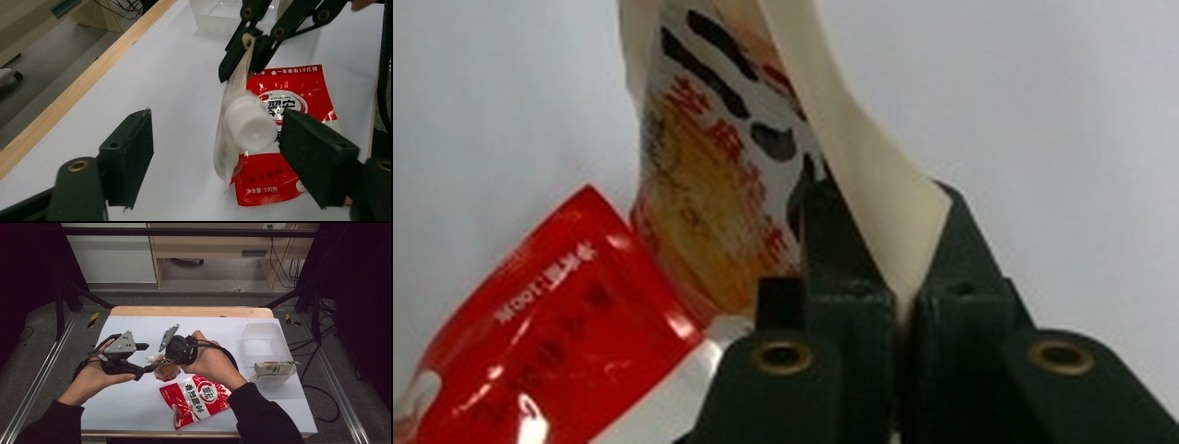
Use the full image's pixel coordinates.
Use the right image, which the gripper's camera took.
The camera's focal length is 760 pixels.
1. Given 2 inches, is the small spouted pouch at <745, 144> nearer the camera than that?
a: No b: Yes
a
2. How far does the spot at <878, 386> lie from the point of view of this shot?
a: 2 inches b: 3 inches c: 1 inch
b
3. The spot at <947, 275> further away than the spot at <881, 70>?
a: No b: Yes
a
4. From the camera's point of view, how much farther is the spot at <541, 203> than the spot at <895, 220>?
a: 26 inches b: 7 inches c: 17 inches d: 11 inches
b
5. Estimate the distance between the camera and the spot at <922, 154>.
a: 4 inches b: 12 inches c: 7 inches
b
